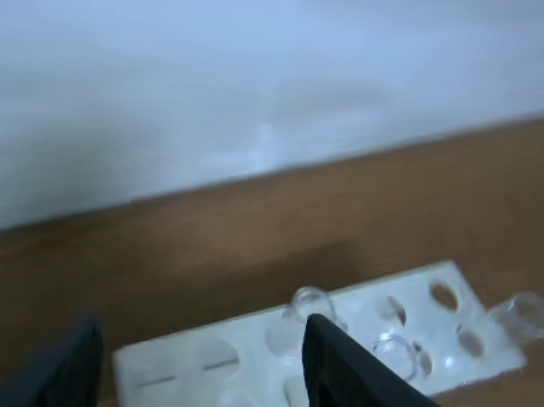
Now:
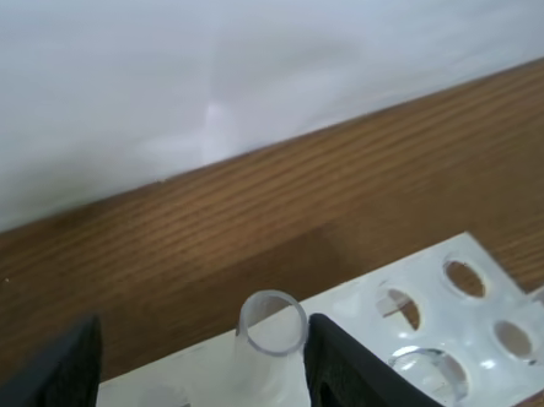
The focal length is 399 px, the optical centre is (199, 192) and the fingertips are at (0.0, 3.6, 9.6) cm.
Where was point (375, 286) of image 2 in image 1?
[376, 292]
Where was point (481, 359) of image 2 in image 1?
[445, 354]
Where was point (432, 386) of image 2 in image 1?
[410, 371]
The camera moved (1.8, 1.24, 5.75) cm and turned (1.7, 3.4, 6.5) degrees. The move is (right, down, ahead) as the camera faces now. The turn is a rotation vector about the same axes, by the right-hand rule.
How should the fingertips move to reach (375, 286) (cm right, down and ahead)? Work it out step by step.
Same point in image 1: (376, 292)
Lens distortion: small
With the camera's turn undone = (376, 292) rotated by (-1.7, -3.4, -6.5) degrees = (360, 283)
Disparity in x = 360 − 375 = -15 px
Pixels from centre = 360 − 199 = 161 px
Depth = (focal length × move right − pixels from centre × move ahead) / disparity = (399 × 1.8 − 161 × 5.75) / (-15) = (718.2 − 925.75) / (-15) = -207.55 / (-15) = 13.8 cm
Right of the camera = (x − centre x) × depth / focal length = (375 − 199) × 13.8 / 399 = 6.1 cm
Down from the camera = (y − centre y) × depth / focal length = (286 − 192) × 13.8 / 399 = 3.3 cm
From the fingertips = (right, down, depth) − fingertips = (6.1, 3.3, 13.8) − (0.0, 3.6, 9.6) = (6.1, -0.3, 4.2) cm
Between the fingers? no
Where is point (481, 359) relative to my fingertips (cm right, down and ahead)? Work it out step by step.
Same point in image 1: (445, 354)
Lens distortion: small
With the camera's turn undone = (445, 354) rotated by (-1.7, -3.4, -6.5) degrees = (433, 335)
Disparity in x = 433 − 481 = -48 px
Pixels from centre = 433 − 199 = 234 px
Depth = (focal length × move right − pixels from centre × move ahead) / disparity = (399 × 1.8 − 234 × 5.75) / (-48) = (718.2 − 1345.5) / (-48) = -627.3 / (-48) = 13.1 cm
Right of the camera = (x − centre x) × depth / focal length = (481 − 199) × 13.1 / 399 = 9.3 cm
Down from the camera = (y − centre y) × depth / focal length = (359 − 192) × 13.1 / 399 = 5.5 cm
From the fingertips = (right, down, depth) − fingertips = (9.3, 5.5, 13.1) − (0.0, 3.6, 9.6) = (9.3, 1.9, 3.5) cm
Between the fingers? no
